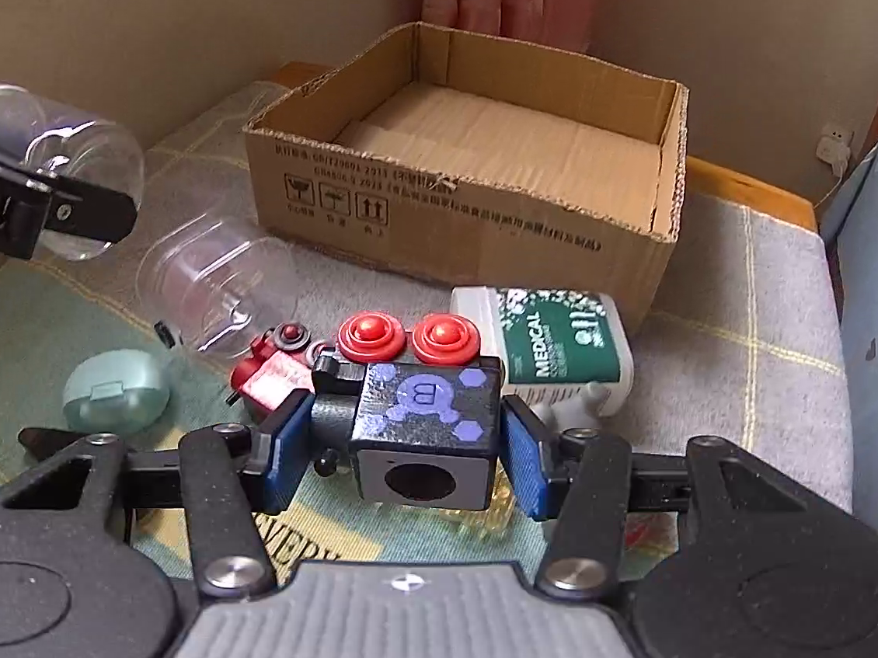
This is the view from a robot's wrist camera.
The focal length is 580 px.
Input: Estimate the camera's range to the black-and-purple toy cube.
Output: 11.6 centimetres from the camera.
Input: the black-and-purple toy cube, width
Output: Looks like 3.1 centimetres.
Input: Depth of the cardboard box from the viewer?
Output: Roughly 40.8 centimetres.
